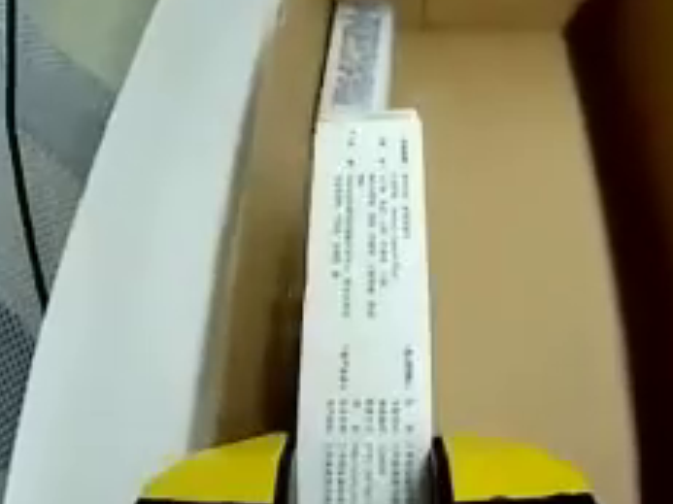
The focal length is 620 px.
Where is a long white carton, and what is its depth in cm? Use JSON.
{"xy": [362, 356], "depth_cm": 12.1}
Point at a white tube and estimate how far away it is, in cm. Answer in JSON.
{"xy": [362, 56], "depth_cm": 26.2}
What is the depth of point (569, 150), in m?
0.262
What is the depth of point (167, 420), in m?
0.205
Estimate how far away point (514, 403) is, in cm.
20.1
